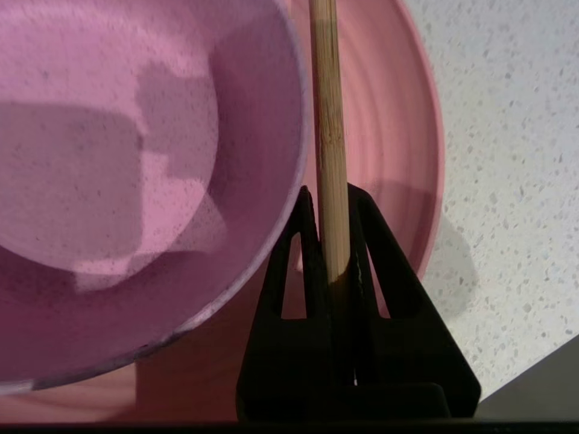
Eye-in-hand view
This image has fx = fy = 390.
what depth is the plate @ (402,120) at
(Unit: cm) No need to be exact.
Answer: ~15 centimeters
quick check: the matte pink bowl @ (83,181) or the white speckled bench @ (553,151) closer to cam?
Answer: the matte pink bowl
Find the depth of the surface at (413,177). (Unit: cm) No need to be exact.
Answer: ~15 centimeters
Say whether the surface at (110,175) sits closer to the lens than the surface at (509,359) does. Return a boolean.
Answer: true
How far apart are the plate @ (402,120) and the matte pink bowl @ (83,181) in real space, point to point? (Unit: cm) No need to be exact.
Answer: ~11 centimeters
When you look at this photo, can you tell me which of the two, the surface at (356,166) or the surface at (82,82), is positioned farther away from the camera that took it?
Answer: the surface at (356,166)
